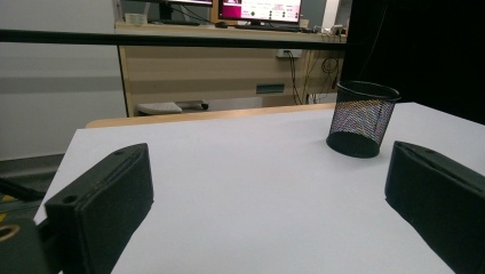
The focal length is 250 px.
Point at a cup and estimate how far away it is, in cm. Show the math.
Pixel: (360, 117)
Opposite edges: (334, 114), (386, 124)
Apparent span = sqrt((386 - 334)**2 + (124 - 114)**2) = 53 px
Physical span ~ 7.4 cm
Depth = focal length * physical span / apparent span = 250 * 7.4 / 53 = 34.9 cm
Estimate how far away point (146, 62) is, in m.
1.326
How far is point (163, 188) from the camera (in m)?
0.279
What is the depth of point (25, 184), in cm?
125.4
